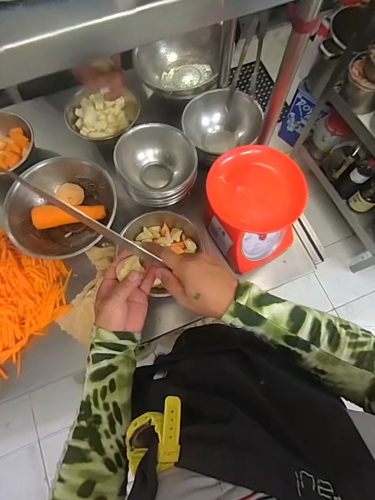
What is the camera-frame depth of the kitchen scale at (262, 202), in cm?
53.1
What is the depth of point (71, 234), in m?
0.555
